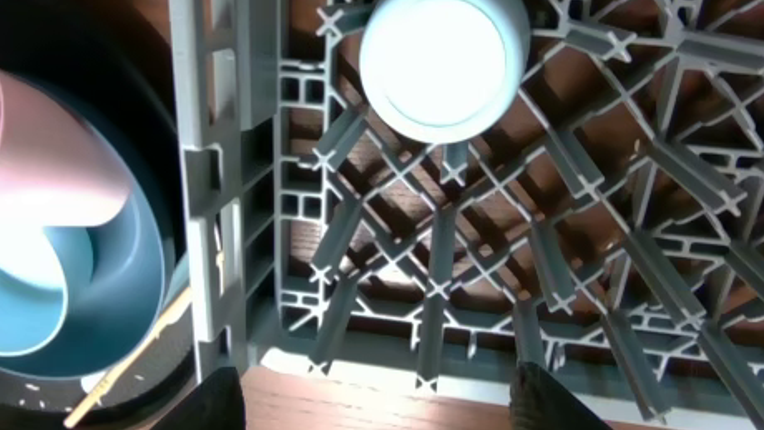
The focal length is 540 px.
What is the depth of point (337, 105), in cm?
28.8
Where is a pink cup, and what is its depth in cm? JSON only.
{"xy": [7, 161], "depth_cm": 24.3}
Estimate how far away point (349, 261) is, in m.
0.32
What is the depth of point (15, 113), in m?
0.25
